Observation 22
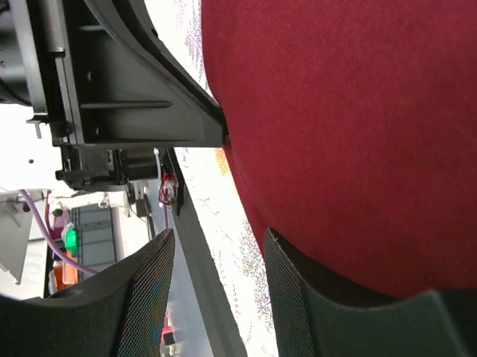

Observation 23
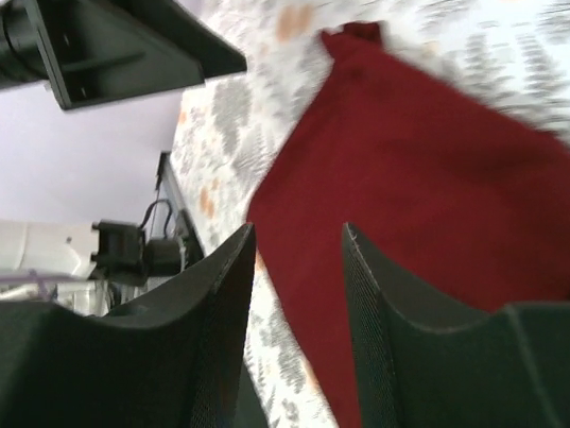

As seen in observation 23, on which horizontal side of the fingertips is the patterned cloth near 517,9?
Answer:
right
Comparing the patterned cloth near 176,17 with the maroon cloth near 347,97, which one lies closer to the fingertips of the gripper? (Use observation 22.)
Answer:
the maroon cloth
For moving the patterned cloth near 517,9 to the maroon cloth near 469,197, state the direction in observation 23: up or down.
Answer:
down
